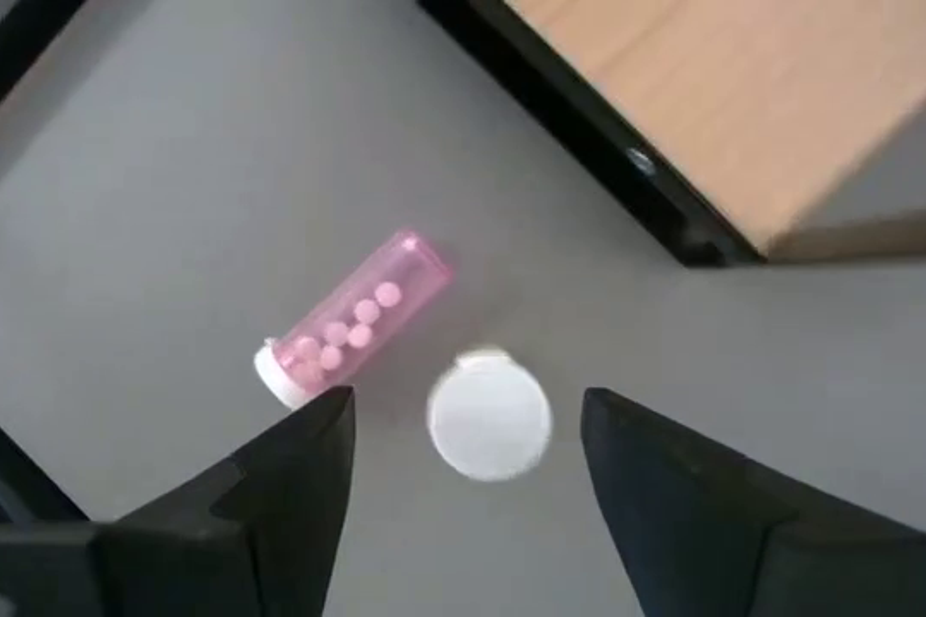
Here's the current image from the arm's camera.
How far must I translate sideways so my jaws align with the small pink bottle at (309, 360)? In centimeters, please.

4.4 centimeters left.

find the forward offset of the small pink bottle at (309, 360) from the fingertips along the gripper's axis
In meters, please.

0.060 meters.

